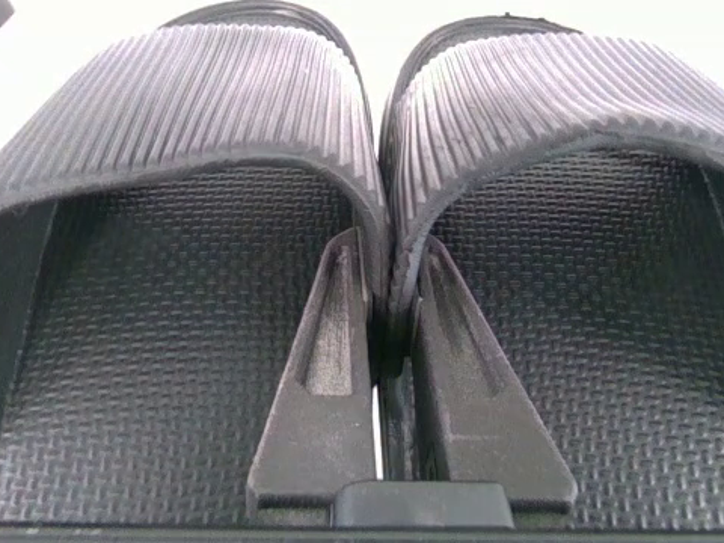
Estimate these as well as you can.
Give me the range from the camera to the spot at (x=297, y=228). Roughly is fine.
5in
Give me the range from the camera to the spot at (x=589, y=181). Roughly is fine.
5in
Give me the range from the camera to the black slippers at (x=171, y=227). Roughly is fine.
5in
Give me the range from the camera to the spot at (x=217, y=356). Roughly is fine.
5in
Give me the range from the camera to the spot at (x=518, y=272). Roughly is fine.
5in
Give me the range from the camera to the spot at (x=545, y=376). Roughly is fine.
5in
